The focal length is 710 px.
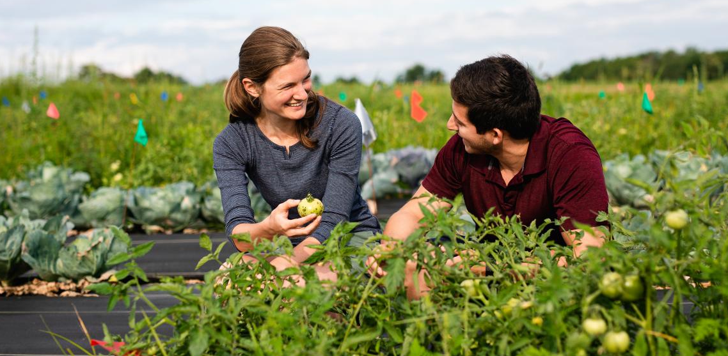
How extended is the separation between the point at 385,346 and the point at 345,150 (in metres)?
1.22

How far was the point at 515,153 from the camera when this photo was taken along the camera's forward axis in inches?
84.5

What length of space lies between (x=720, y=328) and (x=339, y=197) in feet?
4.99

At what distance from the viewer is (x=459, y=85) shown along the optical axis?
6.74 feet

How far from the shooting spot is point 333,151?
100 inches

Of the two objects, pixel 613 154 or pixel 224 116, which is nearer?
pixel 613 154

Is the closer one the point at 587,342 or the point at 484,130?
the point at 587,342

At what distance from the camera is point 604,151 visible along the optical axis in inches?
200

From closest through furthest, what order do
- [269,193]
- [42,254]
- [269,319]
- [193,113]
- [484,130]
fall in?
[269,319] → [484,130] → [269,193] → [42,254] → [193,113]

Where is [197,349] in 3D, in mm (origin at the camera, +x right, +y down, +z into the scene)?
(-279, 289, 1204)

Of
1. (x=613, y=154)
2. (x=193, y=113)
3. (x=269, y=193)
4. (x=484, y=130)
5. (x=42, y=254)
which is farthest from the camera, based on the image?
(x=193, y=113)

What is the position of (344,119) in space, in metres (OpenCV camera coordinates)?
(-0.07, -0.21, 2.57)

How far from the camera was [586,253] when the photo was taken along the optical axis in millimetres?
1402

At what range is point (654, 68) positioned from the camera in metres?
18.7

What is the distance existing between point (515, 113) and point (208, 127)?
16.7ft

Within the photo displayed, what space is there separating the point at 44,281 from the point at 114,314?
59 cm

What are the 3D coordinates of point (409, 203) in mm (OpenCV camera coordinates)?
(149, 83, 2307)

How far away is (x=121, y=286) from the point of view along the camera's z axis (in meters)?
1.29

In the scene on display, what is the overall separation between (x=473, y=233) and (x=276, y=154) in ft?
4.14

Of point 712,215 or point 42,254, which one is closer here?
point 712,215

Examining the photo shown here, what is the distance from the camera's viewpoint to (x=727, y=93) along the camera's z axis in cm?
669

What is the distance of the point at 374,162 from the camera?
17.0 ft

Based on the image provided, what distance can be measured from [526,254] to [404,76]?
357 inches
